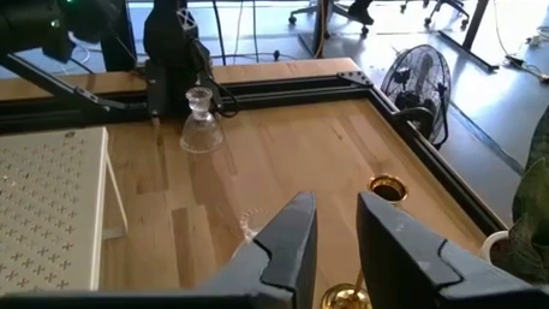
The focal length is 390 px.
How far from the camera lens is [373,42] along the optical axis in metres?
3.304

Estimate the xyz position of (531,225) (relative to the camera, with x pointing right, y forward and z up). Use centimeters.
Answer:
(24.0, 34.5, -6.6)

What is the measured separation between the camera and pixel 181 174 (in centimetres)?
59.9

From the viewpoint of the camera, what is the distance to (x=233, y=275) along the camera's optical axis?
0.063 meters

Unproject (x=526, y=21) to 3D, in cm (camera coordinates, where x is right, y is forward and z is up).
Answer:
(285.5, 410.1, 151.0)

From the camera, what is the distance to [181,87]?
0.691 m

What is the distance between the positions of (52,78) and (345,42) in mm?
2924

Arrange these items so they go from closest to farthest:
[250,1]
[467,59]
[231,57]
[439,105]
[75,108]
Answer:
[75,108] → [439,105] → [231,57] → [467,59] → [250,1]

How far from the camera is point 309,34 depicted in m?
3.284

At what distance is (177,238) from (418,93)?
1635 mm

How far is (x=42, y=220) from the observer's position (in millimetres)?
320

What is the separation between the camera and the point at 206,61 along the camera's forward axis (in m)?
0.675

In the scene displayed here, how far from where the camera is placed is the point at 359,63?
9.812ft

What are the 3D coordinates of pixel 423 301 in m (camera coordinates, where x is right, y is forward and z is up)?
(0.025, 0.063, -0.024)

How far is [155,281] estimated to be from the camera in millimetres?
460

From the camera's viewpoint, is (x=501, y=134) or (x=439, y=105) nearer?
(x=439, y=105)

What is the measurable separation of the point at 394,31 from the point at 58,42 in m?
3.577

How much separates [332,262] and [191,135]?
0.318m

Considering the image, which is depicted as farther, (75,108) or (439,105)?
(439,105)

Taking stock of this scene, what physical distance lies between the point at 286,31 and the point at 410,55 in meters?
1.692

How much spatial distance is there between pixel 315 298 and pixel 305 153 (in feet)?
0.871

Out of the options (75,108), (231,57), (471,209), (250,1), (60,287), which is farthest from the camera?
(250,1)

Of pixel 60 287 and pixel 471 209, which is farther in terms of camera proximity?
pixel 471 209
